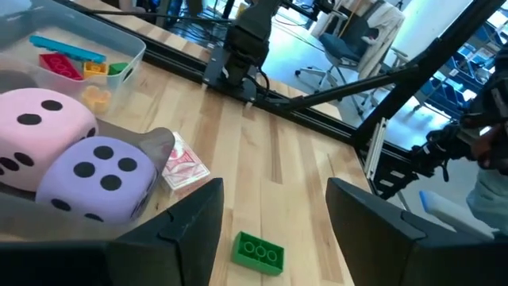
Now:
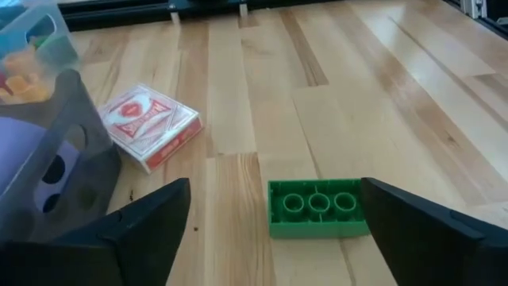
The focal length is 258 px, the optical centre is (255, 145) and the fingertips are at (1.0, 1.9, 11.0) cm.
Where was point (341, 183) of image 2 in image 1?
[273, 246]
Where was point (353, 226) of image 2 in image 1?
[272, 268]
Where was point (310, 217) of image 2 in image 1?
[254, 257]
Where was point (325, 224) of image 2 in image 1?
[261, 263]
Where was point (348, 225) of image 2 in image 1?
[270, 267]
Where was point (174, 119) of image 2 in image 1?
[195, 170]
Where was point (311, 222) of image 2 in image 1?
[255, 259]
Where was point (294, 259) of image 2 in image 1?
[238, 276]
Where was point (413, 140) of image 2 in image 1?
[311, 235]
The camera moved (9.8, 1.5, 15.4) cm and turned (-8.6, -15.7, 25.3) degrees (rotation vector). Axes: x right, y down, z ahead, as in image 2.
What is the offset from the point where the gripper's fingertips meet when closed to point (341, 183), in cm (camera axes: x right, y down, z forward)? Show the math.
Match in image 1: (273, 246)
Lens distortion: small
With the camera's turn undone = (273, 246) rotated by (8.6, 15.7, -25.3) degrees = (378, 177)
Disparity in x = 378 - 341 = 37 px
Pixels from centre = 378 - 255 = 123 px
Depth = (focal length · move right - pixels from centre · move ahead) / disparity = (258 · 9.8 - 123 · 15.4) / 37 = (2528.4 - 1894.2) / 37 = 634.2 / 37 = 17.1 cm
Right of the camera = (x - centre x) · depth / focal length = (341 - 255) · 17.1 / 258 = 5.7 cm
Down from the camera = (y - centre y) · depth / focal length = (183 - 145) · 17.1 / 258 = 2.5 cm
From the fingertips = (right, down, depth) - fingertips = (5.7, 2.5, 17.1) - (1.0, 1.9, 11.0) = (4.7, 0.6, 6.1) cm
Would the fingertips close on that exact spot? no
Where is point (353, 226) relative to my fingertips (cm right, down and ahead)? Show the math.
Match in image 1: (272, 268)
Lens distortion: small
With the camera's turn undone = (272, 268) rotated by (8.6, 15.7, -25.3) degrees = (386, 197)
Disparity in x = 386 - 353 = 33 px
Pixels from centre = 386 - 255 = 131 px
Depth = (focal length · move right - pixels from centre · move ahead) / disparity = (258 · 9.8 - 131 · 15.4) / 33 = (2528.4 - 2017.4) / 33 = 511 / 33 = 15.5 cm
Right of the camera = (x - centre x) · depth / focal length = (353 - 255) · 15.5 / 258 = 5.9 cm
Down from the camera = (y - centre y) · depth / focal length = (226 - 145) · 15.5 / 258 = 4.9 cm
From the fingertips = (right, down, depth) - fingertips = (5.9, 4.9, 15.5) - (1.0, 1.9, 11.0) = (4.9, 3.0, 4.5) cm
Would the fingertips close on that exact spot? no
